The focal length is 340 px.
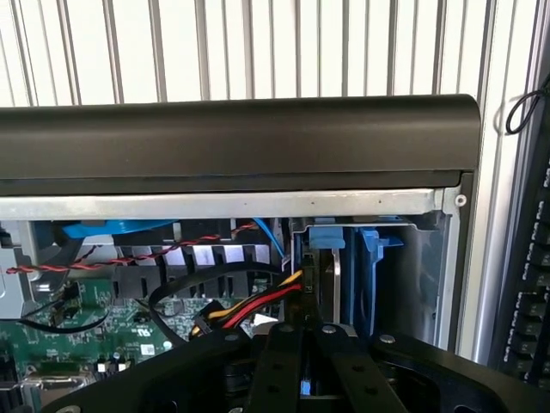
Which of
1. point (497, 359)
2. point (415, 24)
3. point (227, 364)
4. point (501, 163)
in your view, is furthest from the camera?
point (497, 359)

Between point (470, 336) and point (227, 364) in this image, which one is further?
point (470, 336)

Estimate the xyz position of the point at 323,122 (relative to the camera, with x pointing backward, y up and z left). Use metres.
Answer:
(-0.136, 0.035, -0.020)

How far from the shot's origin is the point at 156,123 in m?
0.139

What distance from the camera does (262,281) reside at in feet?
0.782

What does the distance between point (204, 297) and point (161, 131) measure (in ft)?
0.455

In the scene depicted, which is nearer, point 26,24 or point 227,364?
point 227,364

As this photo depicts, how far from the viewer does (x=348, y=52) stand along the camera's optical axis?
0.292 meters

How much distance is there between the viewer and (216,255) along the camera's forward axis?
22.9 centimetres

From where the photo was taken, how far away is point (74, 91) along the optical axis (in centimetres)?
30.7

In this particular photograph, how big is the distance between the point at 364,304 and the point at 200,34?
258 millimetres

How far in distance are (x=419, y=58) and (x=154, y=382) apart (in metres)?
0.313

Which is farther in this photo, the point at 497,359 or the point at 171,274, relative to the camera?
the point at 497,359

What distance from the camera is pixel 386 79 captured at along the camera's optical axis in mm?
296

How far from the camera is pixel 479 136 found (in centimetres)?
13.4

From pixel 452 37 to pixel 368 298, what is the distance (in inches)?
9.33

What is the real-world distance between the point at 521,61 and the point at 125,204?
33.2 centimetres

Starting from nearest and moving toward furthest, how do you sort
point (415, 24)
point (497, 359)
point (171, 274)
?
1. point (171, 274)
2. point (415, 24)
3. point (497, 359)

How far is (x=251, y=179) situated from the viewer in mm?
142

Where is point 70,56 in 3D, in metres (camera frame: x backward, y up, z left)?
(-0.299, 0.138, 0.183)

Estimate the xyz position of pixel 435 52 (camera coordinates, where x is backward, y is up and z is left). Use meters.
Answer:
(-0.288, 0.136, -0.138)

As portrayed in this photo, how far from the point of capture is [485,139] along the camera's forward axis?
30.3 centimetres

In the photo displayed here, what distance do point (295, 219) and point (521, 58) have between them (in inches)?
10.44
